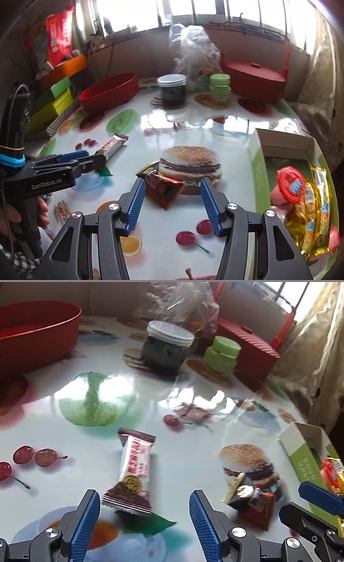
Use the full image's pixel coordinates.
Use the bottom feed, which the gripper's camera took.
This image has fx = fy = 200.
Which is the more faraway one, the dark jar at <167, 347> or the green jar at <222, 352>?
the green jar
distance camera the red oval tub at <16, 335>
14.9 centimetres
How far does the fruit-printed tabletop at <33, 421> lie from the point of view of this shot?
14.9 centimetres
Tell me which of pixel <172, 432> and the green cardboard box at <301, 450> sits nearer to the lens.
pixel <172, 432>
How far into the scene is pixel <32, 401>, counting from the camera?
16.4 centimetres
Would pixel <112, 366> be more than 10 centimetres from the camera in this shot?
yes
